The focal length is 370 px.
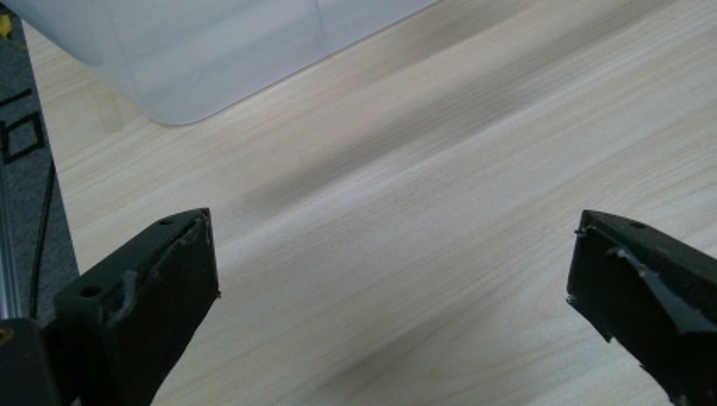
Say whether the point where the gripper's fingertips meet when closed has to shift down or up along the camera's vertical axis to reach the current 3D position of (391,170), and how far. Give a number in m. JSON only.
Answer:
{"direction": "up", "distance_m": 0.022}

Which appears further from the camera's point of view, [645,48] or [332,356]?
[645,48]

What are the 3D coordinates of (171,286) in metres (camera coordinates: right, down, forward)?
(-0.037, 0.017, 0.073)

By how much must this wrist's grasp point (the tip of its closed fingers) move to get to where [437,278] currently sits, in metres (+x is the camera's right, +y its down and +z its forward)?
(0.020, 0.021, 0.027)

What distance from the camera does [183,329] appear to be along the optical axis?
3.10 inches

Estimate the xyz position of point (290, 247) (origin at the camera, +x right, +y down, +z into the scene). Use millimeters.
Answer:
(-28, 18, 150)

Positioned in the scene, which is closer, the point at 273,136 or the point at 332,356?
the point at 332,356

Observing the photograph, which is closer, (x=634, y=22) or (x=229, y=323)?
(x=229, y=323)

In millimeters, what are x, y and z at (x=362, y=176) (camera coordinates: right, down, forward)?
(2, -11, 157)

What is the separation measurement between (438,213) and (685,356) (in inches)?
3.62

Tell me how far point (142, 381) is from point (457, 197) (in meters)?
0.121

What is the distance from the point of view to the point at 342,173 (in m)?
0.158

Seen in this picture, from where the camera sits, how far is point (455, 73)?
0.168m

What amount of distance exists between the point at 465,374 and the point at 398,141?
9.5cm

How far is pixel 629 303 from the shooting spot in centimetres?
7.3

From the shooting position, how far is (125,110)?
180mm

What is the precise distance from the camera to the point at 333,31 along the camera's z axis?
175 mm

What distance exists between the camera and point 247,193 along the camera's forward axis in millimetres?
159

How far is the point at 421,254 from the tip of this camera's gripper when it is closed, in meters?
0.037

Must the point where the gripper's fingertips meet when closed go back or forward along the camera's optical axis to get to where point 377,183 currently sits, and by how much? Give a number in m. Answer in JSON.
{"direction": "forward", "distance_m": 0.042}

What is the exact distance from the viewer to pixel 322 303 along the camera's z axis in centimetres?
14.2

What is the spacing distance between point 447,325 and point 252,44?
0.472ft

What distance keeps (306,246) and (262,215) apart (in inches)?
0.93

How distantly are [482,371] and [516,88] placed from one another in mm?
118

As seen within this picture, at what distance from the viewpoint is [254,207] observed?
15.7cm
